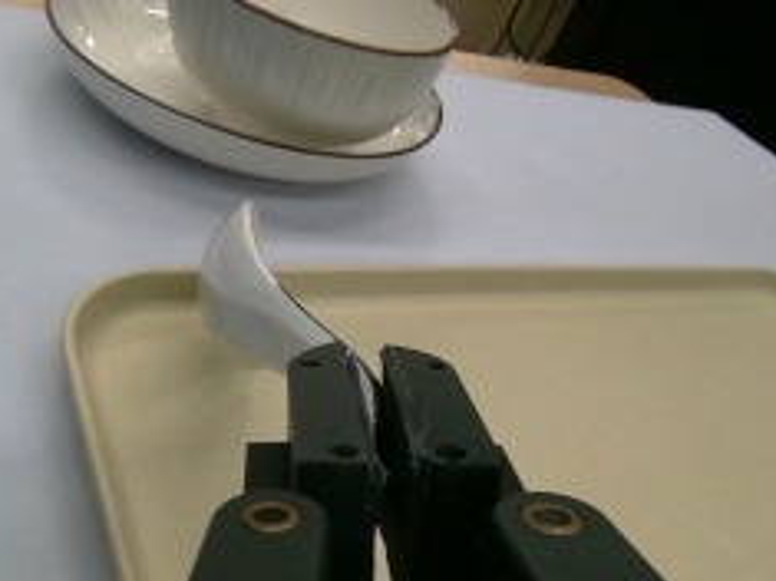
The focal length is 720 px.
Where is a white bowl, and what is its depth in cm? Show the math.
Position in the image: (312, 67)
Endpoints: (189, 70), (437, 70)
Apparent size = 437 - 189 = 248 px
Actual size: about 9.2 cm
Distance from the camera = focal length * actual size / apparent size = 720 * 9.2 / 248 = 26.7 cm
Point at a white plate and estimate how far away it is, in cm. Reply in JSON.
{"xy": [117, 37], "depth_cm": 32.9}
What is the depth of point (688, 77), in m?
1.204
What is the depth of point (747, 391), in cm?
29.7
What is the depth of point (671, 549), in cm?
22.0
